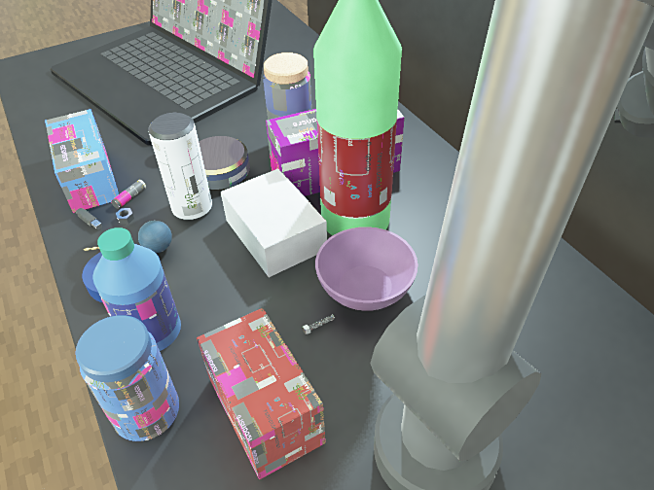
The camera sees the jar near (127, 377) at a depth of 480 mm.
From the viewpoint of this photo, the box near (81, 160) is 741 mm away.
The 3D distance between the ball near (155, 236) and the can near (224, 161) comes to 153 mm.
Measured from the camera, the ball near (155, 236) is 693 mm away.
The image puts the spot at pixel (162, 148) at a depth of 675 mm.
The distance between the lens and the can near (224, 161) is 787 mm.
